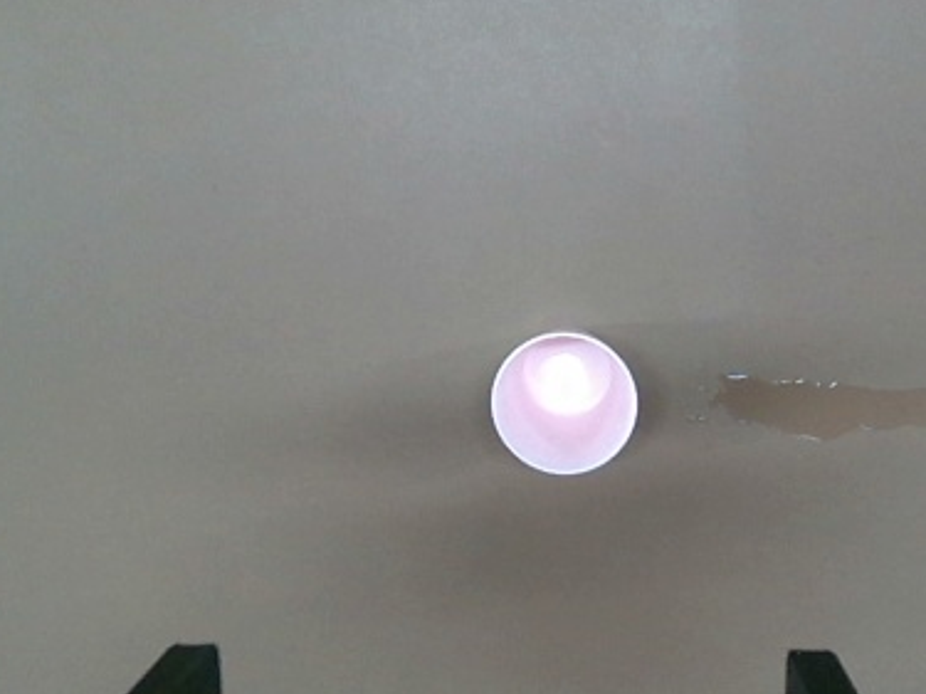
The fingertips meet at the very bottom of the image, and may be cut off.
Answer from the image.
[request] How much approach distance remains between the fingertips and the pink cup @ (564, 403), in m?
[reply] 0.413 metres
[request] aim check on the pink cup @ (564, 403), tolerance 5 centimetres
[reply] yes
